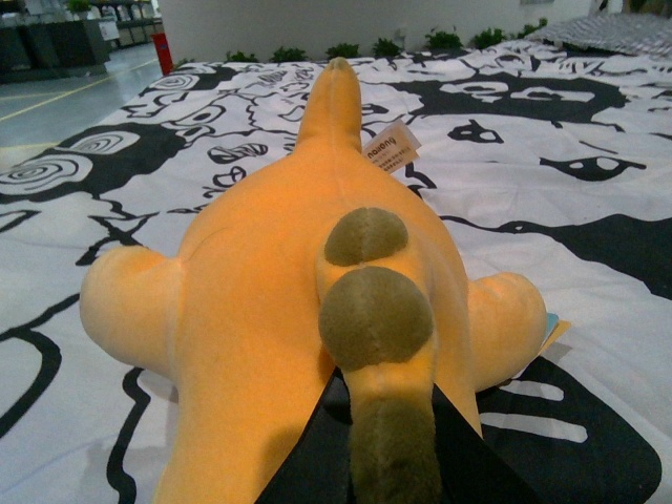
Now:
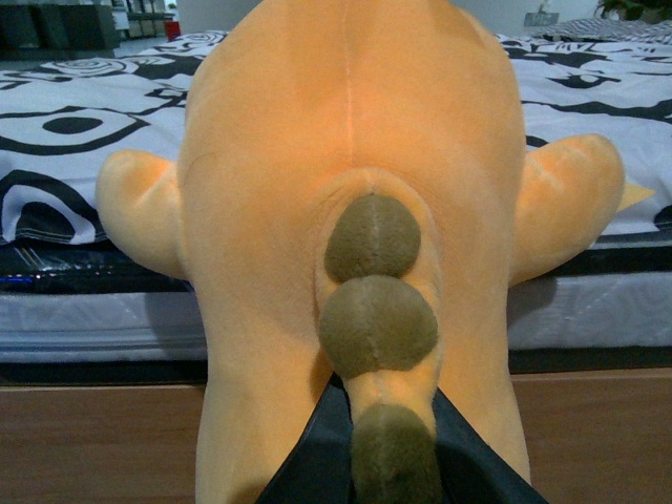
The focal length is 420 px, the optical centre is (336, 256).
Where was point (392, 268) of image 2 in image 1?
moved
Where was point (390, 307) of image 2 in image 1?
moved
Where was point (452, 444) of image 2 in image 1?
on the gripper
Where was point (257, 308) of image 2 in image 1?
moved
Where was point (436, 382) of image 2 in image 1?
on the gripper
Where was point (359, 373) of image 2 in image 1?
on the gripper
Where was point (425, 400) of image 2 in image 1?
on the gripper
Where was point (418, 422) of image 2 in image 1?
on the gripper
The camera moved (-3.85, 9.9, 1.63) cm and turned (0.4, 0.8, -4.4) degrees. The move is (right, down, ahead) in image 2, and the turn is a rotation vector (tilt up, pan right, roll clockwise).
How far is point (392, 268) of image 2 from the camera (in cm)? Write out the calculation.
Same point in image 1: it moved, so can't triangulate
Depth by eye: about 7.1 cm
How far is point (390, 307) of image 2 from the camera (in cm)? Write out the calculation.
Same point in image 1: it moved, so can't triangulate
Depth by eye: about 6.7 cm
